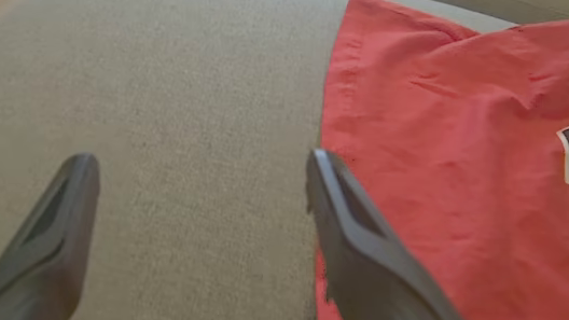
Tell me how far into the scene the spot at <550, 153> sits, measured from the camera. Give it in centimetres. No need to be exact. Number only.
31
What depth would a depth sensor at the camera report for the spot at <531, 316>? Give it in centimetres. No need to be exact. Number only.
24
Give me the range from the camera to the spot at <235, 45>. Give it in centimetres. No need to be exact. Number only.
33
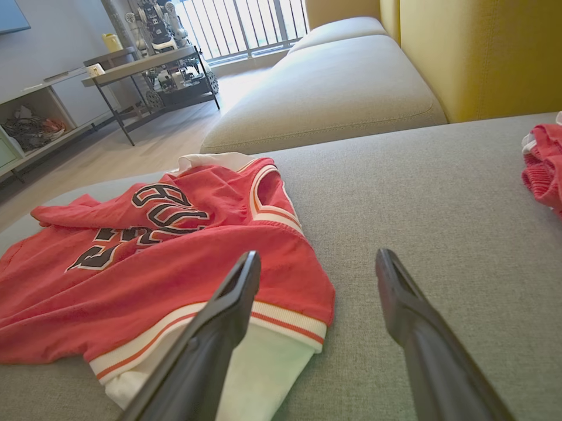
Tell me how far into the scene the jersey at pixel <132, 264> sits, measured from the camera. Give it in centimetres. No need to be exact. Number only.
23
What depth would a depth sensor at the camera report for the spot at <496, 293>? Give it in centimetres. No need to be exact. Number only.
17
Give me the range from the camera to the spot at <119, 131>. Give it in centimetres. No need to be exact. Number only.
266
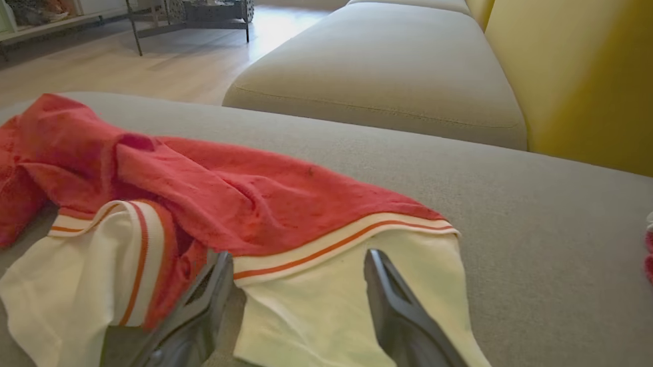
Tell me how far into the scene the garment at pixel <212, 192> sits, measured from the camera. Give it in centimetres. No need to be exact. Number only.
21
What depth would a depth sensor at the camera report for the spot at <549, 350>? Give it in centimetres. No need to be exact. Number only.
19
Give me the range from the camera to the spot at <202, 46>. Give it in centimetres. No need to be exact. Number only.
217
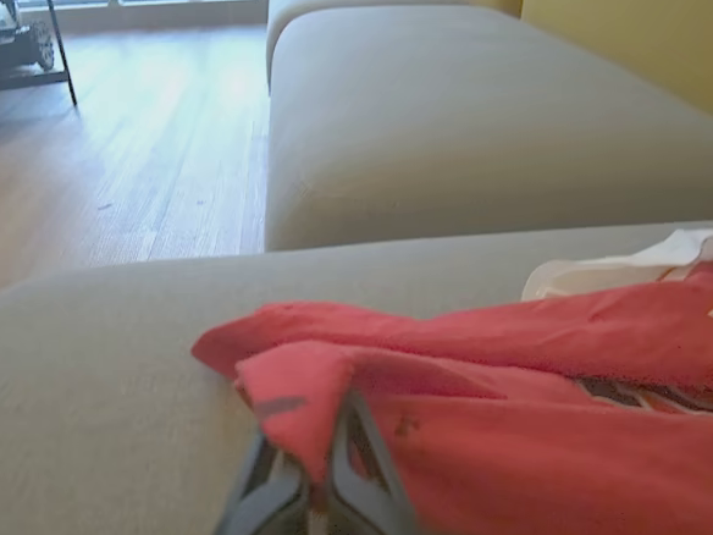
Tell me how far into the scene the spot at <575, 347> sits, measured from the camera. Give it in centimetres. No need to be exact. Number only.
26
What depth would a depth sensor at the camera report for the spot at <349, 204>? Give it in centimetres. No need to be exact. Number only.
63
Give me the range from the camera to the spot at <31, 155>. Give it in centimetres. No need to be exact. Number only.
170
